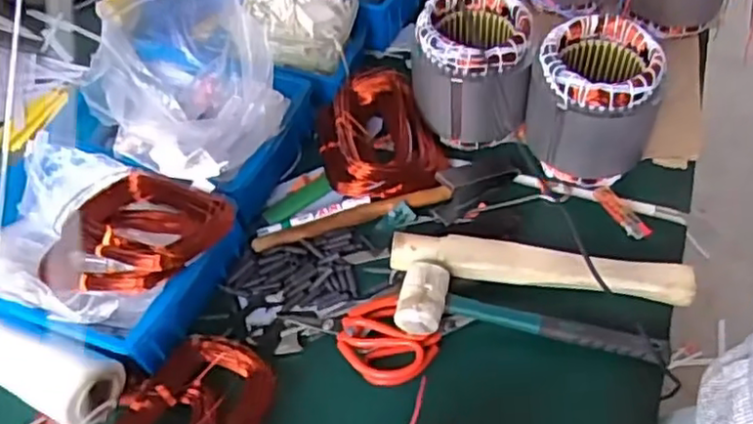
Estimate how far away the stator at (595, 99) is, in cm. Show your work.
Edges: (595, 13), (595, 185)
True span ≈ 21.0 cm
Span in the image = 185 - 13 = 172 px
Focal length ≈ 660 px
Depth = focal length × true span / span in the image = 660 × 21.0 / 172 = 80.6 cm
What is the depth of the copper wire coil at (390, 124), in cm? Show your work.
Edges: (383, 66), (383, 199)
True span ≈ 17.3 cm
Span in the image = 199 - 66 = 133 px
Depth = focal length × true span / span in the image = 660 × 17.3 / 133 = 85.8 cm
